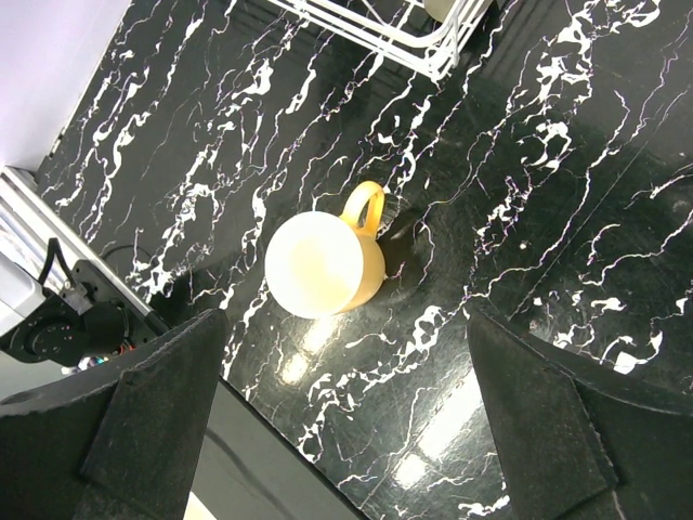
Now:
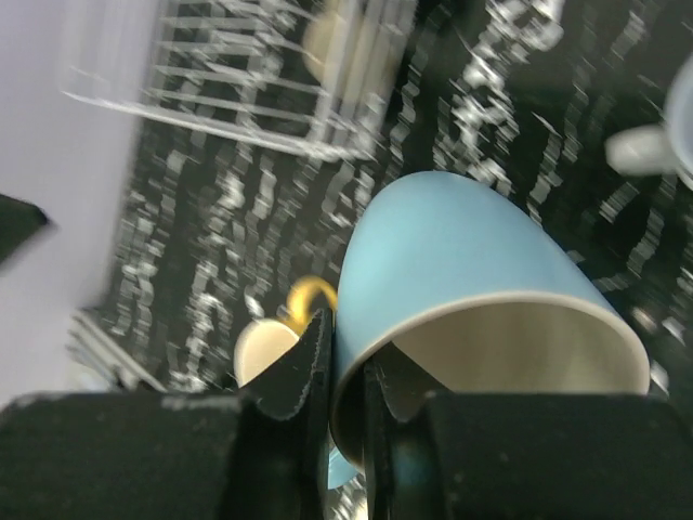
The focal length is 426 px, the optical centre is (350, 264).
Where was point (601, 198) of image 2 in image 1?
[653, 185]
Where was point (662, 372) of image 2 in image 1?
[661, 343]
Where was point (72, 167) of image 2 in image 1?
out of view
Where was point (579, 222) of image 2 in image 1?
[628, 201]
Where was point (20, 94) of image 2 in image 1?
out of view
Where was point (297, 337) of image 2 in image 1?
[353, 237]
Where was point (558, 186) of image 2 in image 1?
[617, 165]
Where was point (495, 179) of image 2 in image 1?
[561, 143]
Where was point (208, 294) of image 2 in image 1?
[202, 183]
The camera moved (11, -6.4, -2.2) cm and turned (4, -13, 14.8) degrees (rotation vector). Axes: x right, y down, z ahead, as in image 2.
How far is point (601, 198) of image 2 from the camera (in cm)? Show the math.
In image 1: (653, 185)
Lens distortion: small
Without the rotation = (653, 185) rotated by (-4, 13, -14.8) degrees = (785, 99)
Parallax in x = 785 - 601 = 184 px
Pixels from centre = 785 - 350 = 435 px
Depth = (focal length * move right - pixels from centre * move ahead) / parallax = (426 * 11 - 435 * (-2.2)) / 184 = (4686 - (-957)) / 184 = 5643 / 184 = 30.7 cm
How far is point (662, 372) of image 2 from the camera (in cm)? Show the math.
In image 1: (661, 343)
Lens distortion: small
Without the rotation = (661, 343) rotated by (-4, 13, -14.8) degrees = (864, 279)
Parallax in x = 864 - 662 = 202 px
Pixels from centre = 864 - 350 = 514 px
Depth = (focal length * move right - pixels from centre * move ahead) / parallax = (426 * 11 - 514 * (-2.2)) / 202 = (4686 - (-1130.8)) / 202 = 5816.8 / 202 = 28.8 cm
